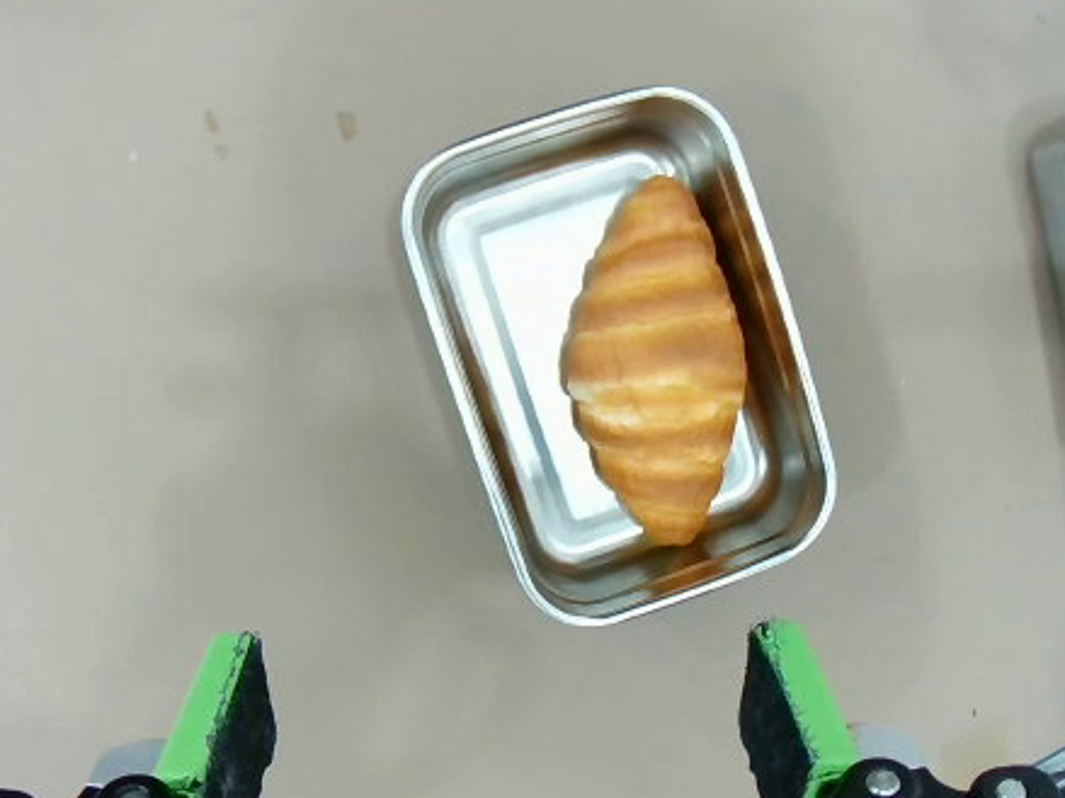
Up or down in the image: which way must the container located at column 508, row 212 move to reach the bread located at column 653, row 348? down
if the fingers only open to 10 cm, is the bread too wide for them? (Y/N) N
